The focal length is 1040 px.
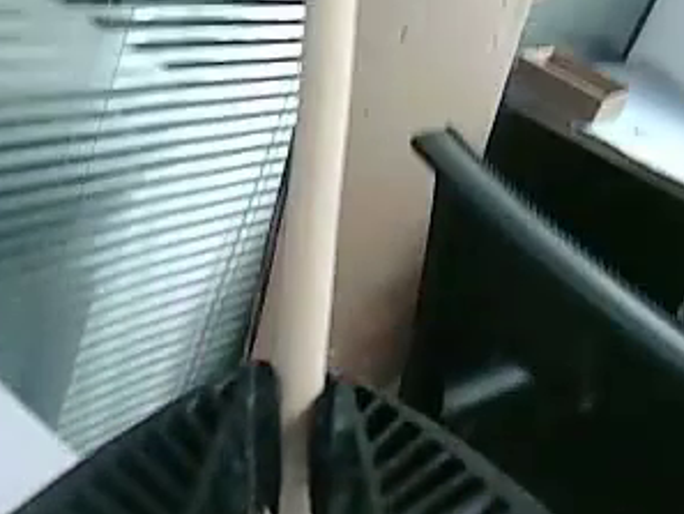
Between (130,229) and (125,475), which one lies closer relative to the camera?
(125,475)

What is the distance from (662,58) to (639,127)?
475 mm

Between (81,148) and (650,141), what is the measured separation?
1011 millimetres

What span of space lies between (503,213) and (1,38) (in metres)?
0.498

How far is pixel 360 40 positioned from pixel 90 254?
0.379 meters

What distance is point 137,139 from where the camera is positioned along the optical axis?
1052mm

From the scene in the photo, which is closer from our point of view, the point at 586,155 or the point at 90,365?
the point at 90,365

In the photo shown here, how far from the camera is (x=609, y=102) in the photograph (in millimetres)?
1659

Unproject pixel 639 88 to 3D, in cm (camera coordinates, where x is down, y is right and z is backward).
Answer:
(-32.5, 57.4, -199.9)

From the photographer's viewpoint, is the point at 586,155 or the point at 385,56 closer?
the point at 385,56

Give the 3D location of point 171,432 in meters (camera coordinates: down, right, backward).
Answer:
(0.019, -0.019, -0.116)

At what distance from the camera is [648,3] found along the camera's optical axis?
2.065 meters

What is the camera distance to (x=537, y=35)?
5.691 feet

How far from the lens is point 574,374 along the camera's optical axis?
0.596 meters

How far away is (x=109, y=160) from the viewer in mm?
1037

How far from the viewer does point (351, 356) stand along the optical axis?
4.851 feet

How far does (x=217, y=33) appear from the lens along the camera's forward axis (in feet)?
3.492

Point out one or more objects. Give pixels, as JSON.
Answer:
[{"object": "wooden chopstick", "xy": [325, 79]}]
